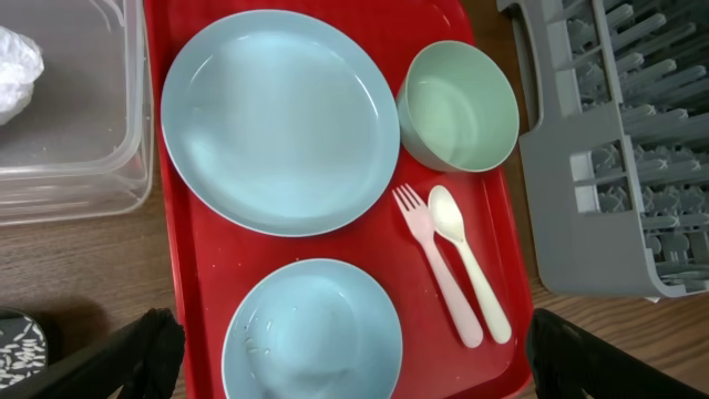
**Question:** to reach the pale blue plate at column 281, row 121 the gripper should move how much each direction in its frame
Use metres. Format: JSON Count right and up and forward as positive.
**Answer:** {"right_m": -0.060, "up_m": 0.000, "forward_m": 0.225}

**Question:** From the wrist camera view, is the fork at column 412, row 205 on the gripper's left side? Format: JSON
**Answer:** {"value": false}

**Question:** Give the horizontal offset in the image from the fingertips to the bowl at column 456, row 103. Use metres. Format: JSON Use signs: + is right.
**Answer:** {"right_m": 0.104}

